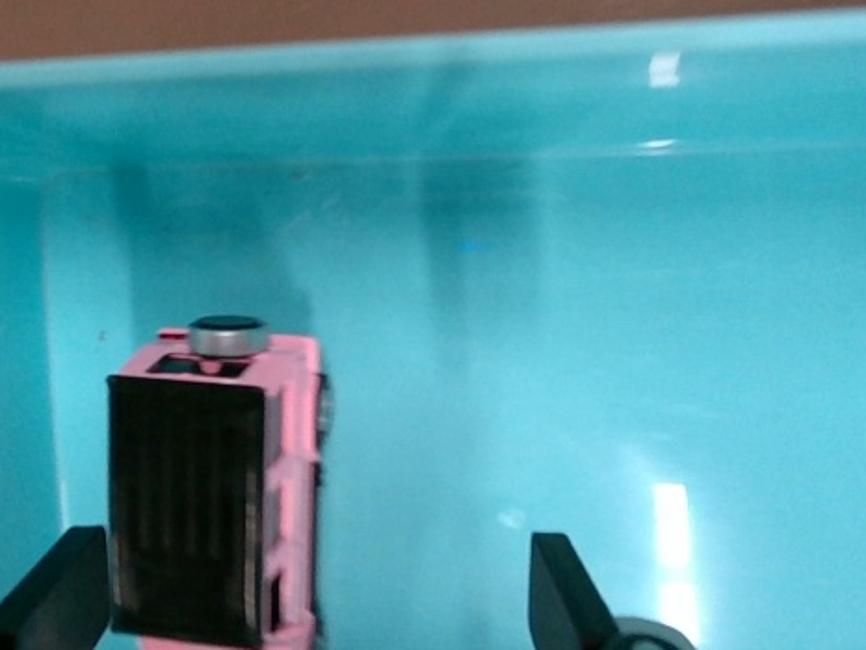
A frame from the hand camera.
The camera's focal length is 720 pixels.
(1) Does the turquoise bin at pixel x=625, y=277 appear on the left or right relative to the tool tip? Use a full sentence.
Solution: For alignment with the turquoise bin at pixel x=625, y=277, the direction of travel is right.
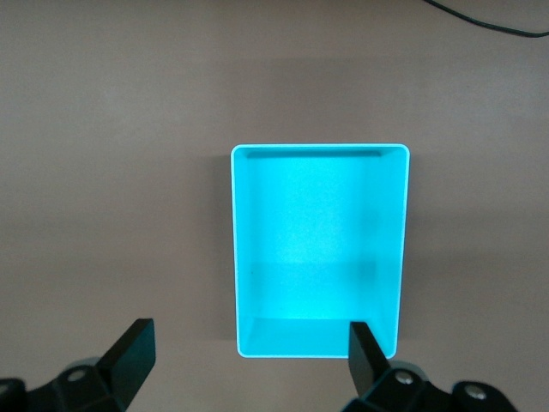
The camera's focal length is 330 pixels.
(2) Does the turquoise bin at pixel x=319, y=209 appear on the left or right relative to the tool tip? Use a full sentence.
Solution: For alignment with the turquoise bin at pixel x=319, y=209, the direction of travel is right.
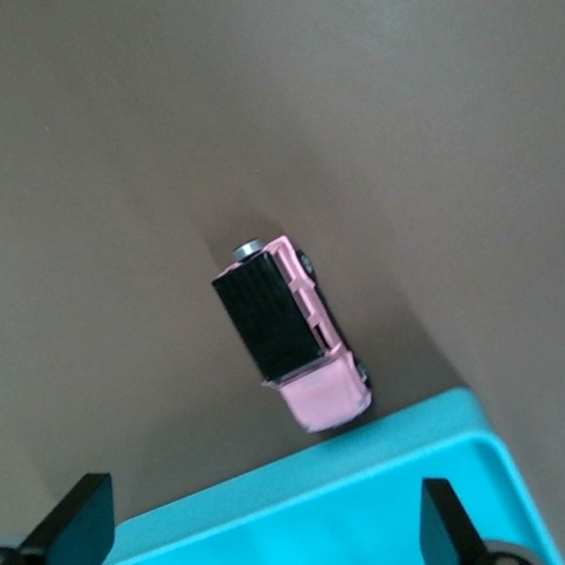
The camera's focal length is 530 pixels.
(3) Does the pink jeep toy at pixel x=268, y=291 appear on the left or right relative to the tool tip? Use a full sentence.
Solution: For alignment with the pink jeep toy at pixel x=268, y=291, the direction of travel is left.
